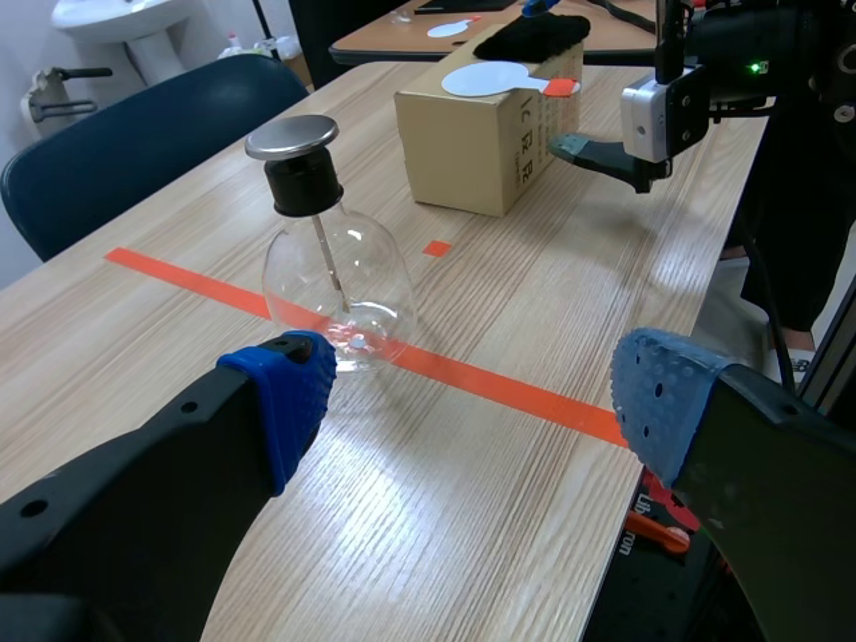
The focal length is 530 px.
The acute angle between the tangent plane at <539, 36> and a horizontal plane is 16 deg.
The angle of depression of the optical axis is 42 deg.
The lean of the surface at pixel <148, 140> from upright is 46 deg.
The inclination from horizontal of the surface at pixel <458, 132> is 87 deg.
